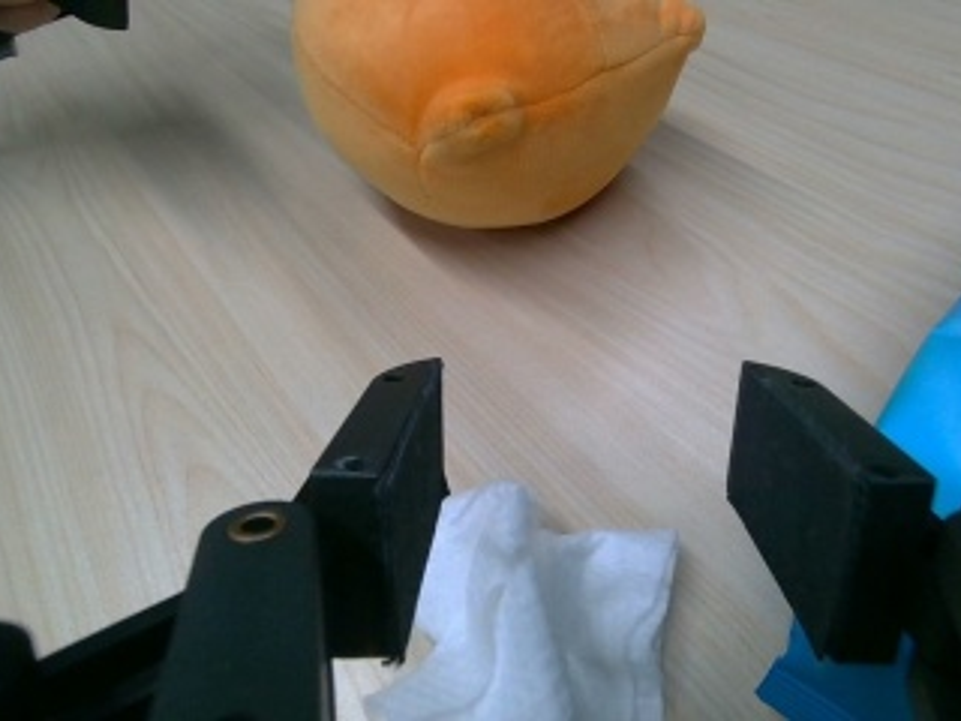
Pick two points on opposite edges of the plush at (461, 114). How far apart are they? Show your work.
Real size ≈ 12.0 cm
Endpoints: (313, 114), (659, 114)
Size in pixels = 659 − 313 = 346 px
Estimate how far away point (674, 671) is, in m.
0.153
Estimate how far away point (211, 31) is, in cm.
41.9
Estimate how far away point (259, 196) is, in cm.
29.6
